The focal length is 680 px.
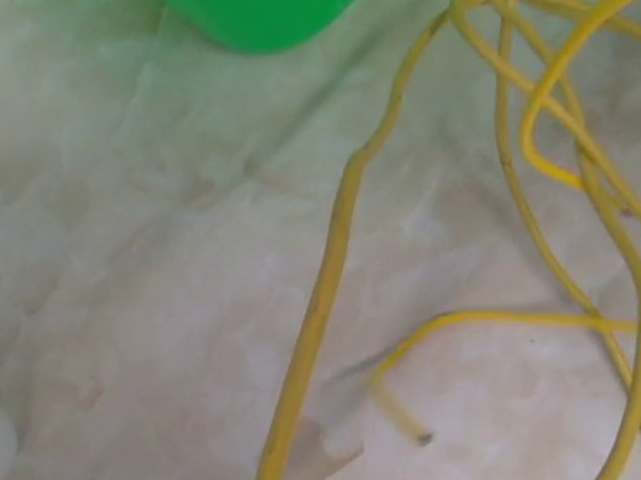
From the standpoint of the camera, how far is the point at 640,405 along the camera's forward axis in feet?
0.675

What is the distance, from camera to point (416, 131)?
0.248 meters

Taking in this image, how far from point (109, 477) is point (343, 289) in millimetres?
104

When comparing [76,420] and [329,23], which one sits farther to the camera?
[329,23]

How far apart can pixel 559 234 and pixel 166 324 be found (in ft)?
0.445

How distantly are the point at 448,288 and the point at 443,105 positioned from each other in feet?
0.218

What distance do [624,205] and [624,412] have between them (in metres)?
0.066

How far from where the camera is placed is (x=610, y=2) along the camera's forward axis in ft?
0.815

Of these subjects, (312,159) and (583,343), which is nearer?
(583,343)

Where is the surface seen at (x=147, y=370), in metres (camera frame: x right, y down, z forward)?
(-0.061, 0.046, 0.233)

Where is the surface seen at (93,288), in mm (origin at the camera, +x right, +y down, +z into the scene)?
(-85, 18, 247)

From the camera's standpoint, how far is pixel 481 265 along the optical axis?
228mm

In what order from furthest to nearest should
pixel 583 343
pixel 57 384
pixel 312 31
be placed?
pixel 312 31 → pixel 57 384 → pixel 583 343

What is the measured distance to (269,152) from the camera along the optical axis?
25.4 centimetres

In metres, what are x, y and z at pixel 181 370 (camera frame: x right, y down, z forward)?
(-0.049, 0.046, 0.231)

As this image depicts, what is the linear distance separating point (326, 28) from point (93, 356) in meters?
0.152

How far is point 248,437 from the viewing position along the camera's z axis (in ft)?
0.722

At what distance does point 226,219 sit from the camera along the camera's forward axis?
0.248 meters

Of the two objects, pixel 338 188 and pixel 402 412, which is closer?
pixel 402 412

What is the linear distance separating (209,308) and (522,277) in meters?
0.105

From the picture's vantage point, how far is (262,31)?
24.6 cm

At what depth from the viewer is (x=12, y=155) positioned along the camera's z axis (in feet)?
0.895

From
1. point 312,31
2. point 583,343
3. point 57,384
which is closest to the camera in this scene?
point 583,343
